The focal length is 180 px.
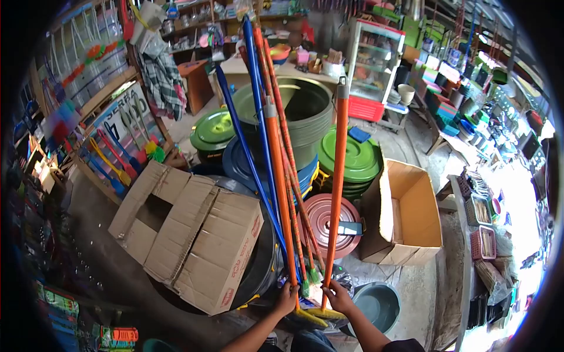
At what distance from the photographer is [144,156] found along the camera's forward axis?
80.7 cm

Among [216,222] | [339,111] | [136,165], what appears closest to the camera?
[339,111]

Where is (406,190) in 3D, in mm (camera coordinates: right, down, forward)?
(1186, 120, 1452)

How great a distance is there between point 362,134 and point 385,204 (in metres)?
0.543

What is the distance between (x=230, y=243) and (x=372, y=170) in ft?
3.173

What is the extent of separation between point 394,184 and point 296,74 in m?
1.469

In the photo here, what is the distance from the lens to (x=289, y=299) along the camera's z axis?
48.2cm

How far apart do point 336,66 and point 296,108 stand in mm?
1093

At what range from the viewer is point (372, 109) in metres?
2.027

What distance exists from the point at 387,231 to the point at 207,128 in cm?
137.8

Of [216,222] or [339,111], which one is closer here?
[339,111]

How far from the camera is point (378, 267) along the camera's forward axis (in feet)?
4.084

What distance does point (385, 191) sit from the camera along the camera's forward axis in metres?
0.962

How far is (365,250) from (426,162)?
6.002 feet

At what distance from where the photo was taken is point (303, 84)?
82.1cm

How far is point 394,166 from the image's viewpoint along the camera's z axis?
4.401 feet

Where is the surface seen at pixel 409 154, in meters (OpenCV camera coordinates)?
(1.843, -0.352, 2.164)

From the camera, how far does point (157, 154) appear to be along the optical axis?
0.875 metres

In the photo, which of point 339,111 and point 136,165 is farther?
point 136,165

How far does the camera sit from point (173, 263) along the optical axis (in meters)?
0.320

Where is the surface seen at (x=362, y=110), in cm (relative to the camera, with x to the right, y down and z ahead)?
(104.5, -88.8, 210.2)

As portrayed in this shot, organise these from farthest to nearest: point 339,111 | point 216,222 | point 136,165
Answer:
point 136,165 → point 216,222 → point 339,111
